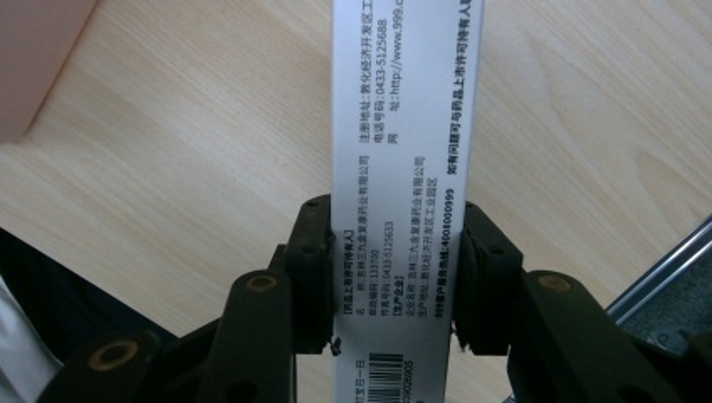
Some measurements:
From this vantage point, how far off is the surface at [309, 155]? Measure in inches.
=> about 7.7in
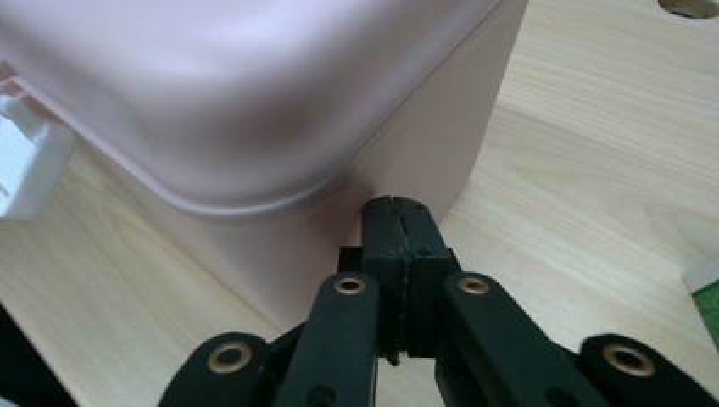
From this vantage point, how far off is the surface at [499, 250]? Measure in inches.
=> about 7.9in
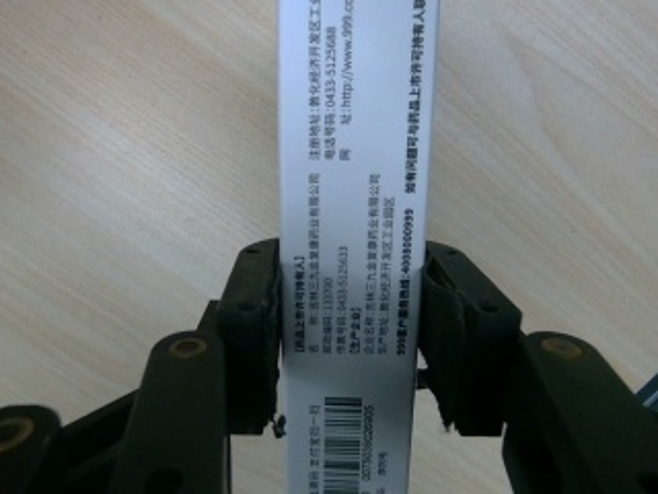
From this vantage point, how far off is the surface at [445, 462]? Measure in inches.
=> about 8.2in
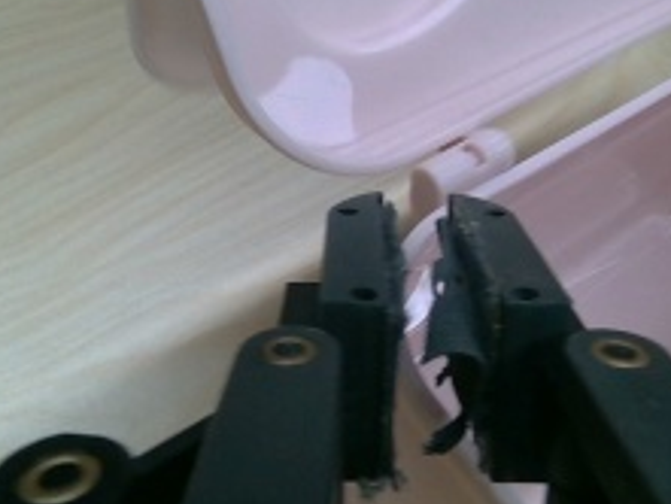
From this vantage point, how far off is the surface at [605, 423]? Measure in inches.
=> about 2.4in
